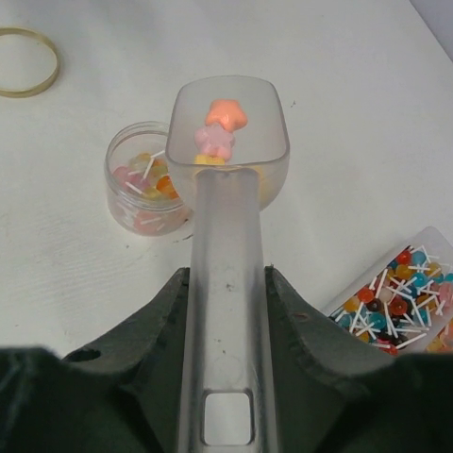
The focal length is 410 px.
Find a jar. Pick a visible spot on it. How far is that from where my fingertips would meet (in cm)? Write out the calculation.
Where the fingertips would meet: pixel (229, 279), depth ≈ 14.9 cm
Jar: pixel (150, 211), depth ≈ 34.9 cm
Forward = object depth − fingertip depth = 34.9 − 14.9 = 20.0 cm
Right of the fingertips ≈ -7.0 cm
Down from the fingertips ≈ -3.4 cm
Straight-line distance = √(forward² + right² + down²) = √(20.0² + (-7.0)² + (-3.4)²) = 21.5 cm
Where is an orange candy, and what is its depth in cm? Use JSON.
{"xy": [227, 115], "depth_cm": 18.4}
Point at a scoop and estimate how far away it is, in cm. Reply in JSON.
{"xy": [227, 411], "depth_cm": 10.6}
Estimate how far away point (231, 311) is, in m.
0.123
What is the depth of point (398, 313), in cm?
38.0
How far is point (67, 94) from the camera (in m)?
0.430
